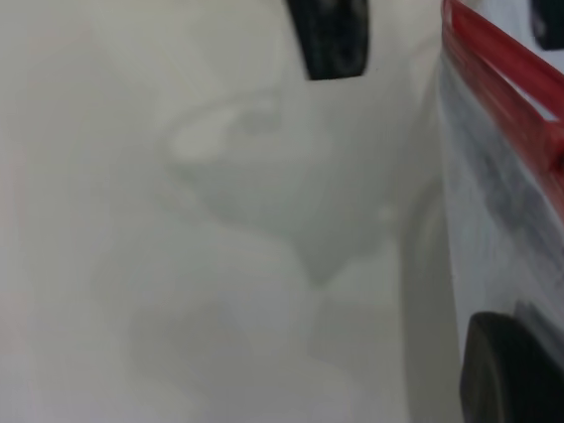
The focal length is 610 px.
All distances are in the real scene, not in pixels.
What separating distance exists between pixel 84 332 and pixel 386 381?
140 mm

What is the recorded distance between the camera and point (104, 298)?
0.291m

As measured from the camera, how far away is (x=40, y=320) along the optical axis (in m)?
0.291

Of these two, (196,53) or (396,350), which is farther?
(196,53)

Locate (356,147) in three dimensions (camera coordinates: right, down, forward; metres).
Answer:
(0.038, -0.033, 0.312)

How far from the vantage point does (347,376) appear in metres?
0.253

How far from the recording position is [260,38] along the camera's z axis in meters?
0.358

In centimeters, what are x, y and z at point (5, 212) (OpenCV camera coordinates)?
(-14.5, 0.1, 32.3)

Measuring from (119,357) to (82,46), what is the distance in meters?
0.198

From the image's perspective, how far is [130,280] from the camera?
294 millimetres

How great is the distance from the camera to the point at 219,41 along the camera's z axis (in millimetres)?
360

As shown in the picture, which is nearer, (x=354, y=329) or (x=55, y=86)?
(x=354, y=329)

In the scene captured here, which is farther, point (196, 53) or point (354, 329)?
point (196, 53)

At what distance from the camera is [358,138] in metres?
0.315

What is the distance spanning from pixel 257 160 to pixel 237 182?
0.016 meters

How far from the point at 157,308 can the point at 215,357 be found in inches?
1.51

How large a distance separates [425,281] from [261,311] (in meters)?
0.074

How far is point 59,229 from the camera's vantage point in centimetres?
31.3

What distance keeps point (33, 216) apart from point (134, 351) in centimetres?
9.7

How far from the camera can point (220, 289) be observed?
0.932ft

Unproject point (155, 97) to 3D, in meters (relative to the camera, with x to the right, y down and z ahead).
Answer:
(-0.072, -0.064, 0.347)
